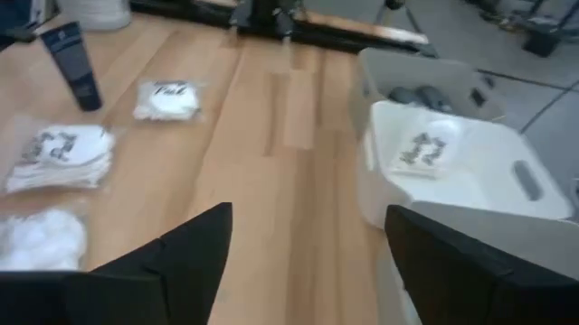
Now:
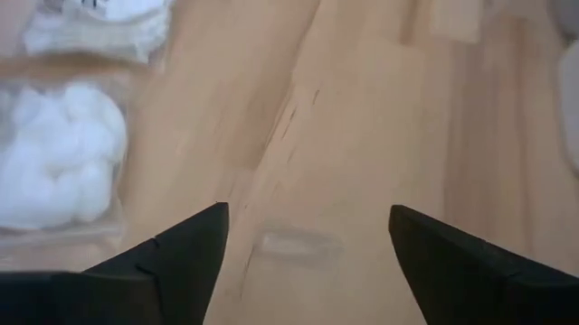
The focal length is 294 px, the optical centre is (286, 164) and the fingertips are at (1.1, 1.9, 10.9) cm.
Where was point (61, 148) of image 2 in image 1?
[43, 253]
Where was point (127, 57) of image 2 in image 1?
[83, 186]
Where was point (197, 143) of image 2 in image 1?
[134, 237]
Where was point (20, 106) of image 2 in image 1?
[14, 231]
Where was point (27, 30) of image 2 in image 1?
[9, 177]
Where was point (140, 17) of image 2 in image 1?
[92, 160]
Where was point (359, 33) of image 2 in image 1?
[239, 152]
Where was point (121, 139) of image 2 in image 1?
[83, 241]
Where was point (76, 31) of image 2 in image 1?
[46, 174]
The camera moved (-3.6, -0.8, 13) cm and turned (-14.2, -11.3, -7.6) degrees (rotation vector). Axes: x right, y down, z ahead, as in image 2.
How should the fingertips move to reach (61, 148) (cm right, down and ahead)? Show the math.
In image 1: (43, 253)
Lens distortion: small
With the camera's turn undone = (43, 253) rotated by (14.2, 11.3, 7.6) degrees = (129, 147)
Shift in x = 129 − 61 = 68 px
Pixels from centre = 129 − 286 = -157 px
Depth = (focal length × move right − pixels from centre × move ahead) ÷ shift = (294 × (-3.6) − (-157) × 13) ÷ 68 = (-1058.4 − (-2041)) ÷ 68 = 982.6 ÷ 68 = 14.5 cm
Right of the camera ≈ -11.3 cm
Down from the camera ≈ -0.8 cm
From the fingertips = (right, down, depth) − fingertips = (-11.3, -0.8, 14.5) − (1.1, 1.9, 10.9) = (-12.4, -2.7, 3.6) cm
Between the fingers? no
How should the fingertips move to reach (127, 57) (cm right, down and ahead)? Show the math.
In image 1: (83, 186)
Lens distortion: small
With the camera's turn undone = (83, 186) rotated by (14.2, 11.3, 7.6) degrees = (160, 93)
Shift in y = 93 − 57 = 36 px
Pixels from centre = 93 − 164 = -71 px
Depth = (focal length × move down − pixels from centre × move ahead) ÷ shift = (294 × (-0.8) − (-71) × 13) ÷ 36 = (-235.2 − (-923)) ÷ 36 = 687.8 ÷ 36 = 19.1 cm
Right of the camera ≈ -10.5 cm
Down from the camera ≈ -7.1 cm
From the fingertips = (right, down, depth) − fingertips = (-10.5, -7.1, 19.1) − (1.1, 1.9, 10.9) = (-11.6, -9.0, 8.2) cm
Between the fingers? no
